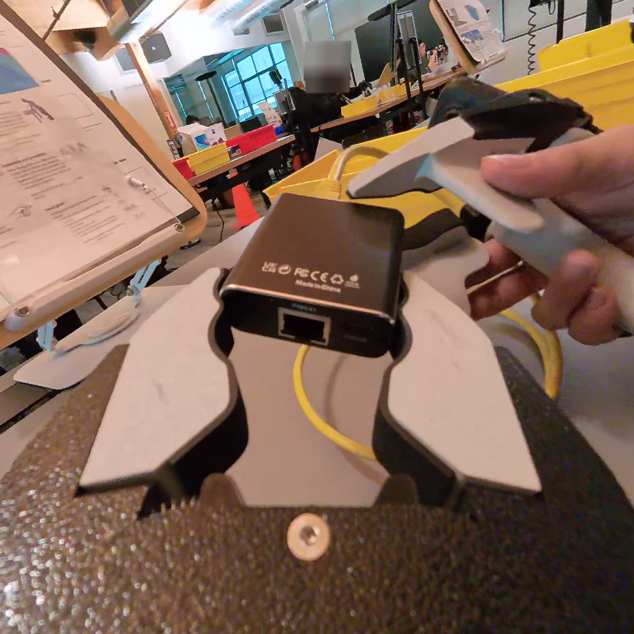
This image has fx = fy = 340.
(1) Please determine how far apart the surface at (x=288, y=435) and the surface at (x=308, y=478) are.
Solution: Around 0.037 m.
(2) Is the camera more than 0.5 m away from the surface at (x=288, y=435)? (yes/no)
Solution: No.
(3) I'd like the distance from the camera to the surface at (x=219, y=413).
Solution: Around 0.072 m.
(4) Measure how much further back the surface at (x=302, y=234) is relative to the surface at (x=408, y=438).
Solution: Around 0.049 m.
